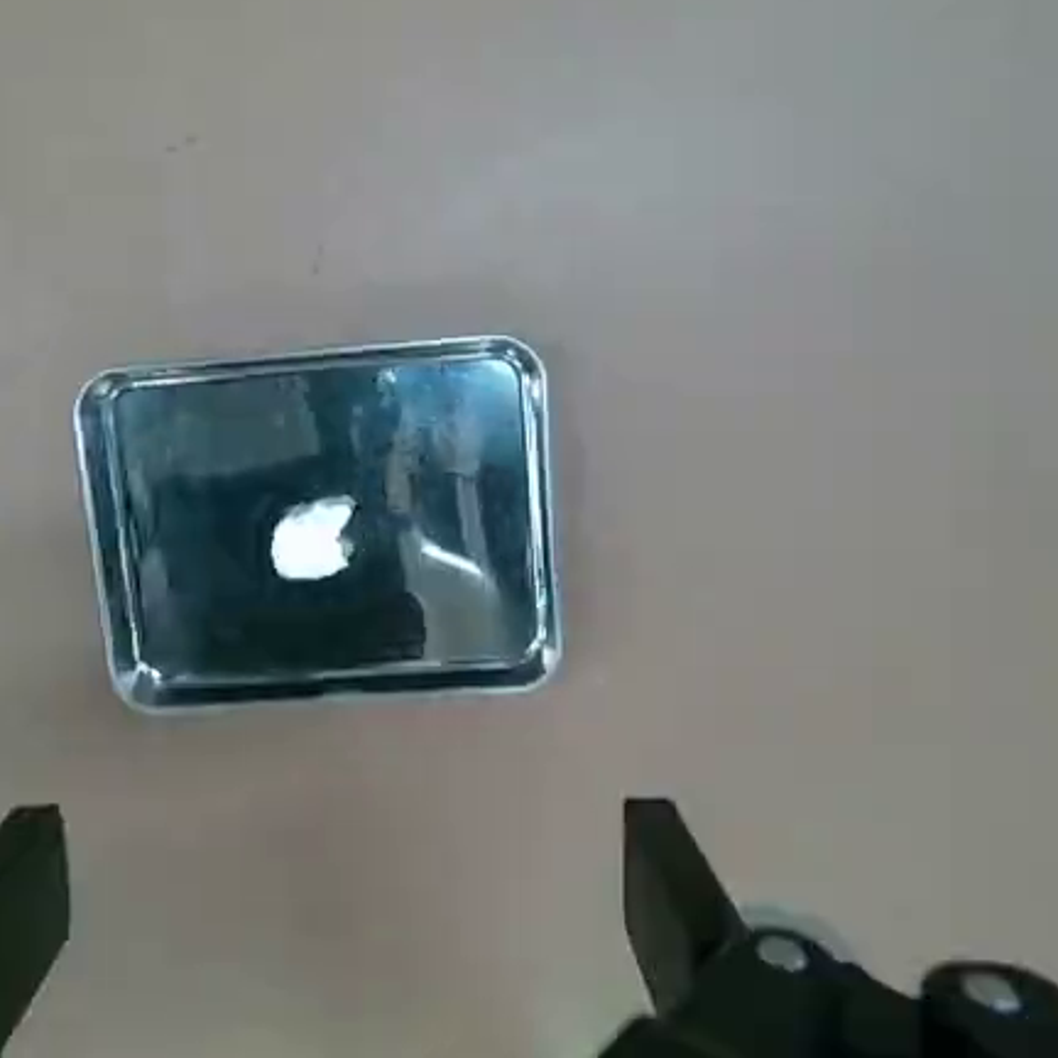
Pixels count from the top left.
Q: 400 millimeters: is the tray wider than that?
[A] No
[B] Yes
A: [A]
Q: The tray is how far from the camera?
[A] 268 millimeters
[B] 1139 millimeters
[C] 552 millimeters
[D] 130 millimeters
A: [C]
